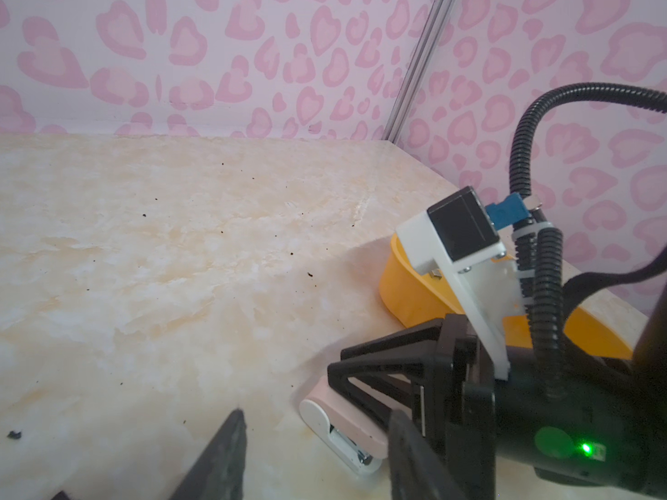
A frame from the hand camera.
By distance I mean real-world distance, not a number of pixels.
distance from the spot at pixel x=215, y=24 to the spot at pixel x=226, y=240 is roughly 35.6 cm
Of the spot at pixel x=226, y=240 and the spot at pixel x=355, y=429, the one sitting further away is the spot at pixel x=226, y=240.
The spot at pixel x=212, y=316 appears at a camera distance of 26.6 cm.
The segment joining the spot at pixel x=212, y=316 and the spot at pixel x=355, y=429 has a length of 14.9 cm.
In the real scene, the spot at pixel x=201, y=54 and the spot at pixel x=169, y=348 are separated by 45.7 cm, point to point.
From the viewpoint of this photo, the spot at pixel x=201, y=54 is 48.6 cm away.
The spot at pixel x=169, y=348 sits 23.3 cm from the camera.
